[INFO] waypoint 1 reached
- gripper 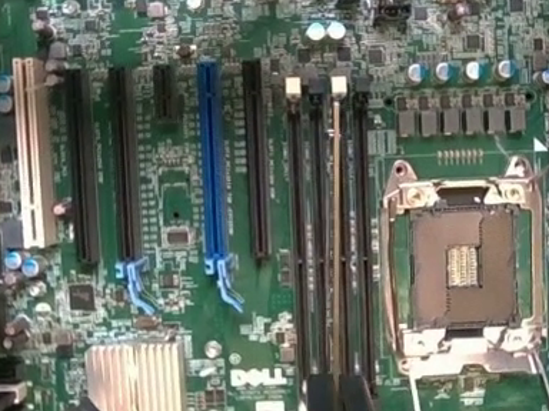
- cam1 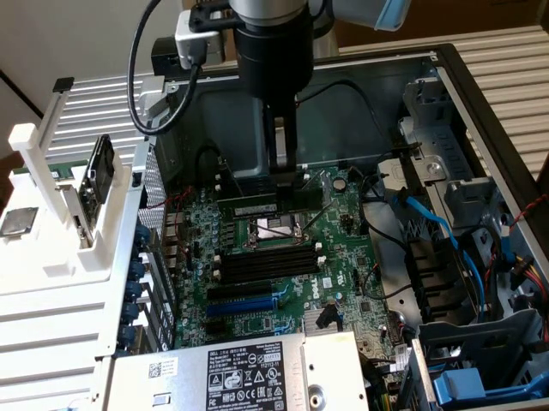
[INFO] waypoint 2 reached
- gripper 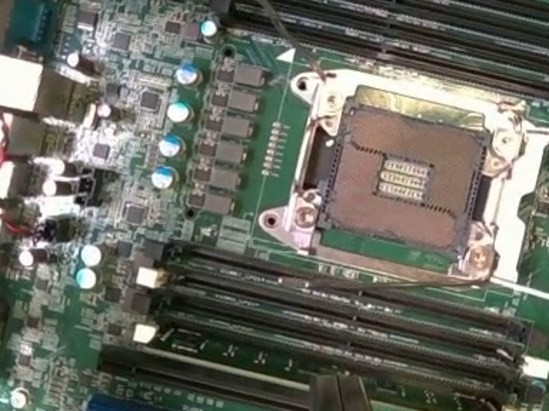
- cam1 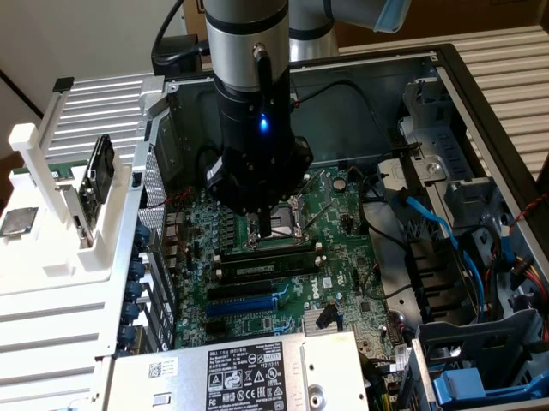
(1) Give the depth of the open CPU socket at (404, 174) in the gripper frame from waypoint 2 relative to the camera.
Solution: about 22.7 cm
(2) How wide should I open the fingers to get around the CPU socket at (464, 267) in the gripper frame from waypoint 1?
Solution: about 7.7 cm
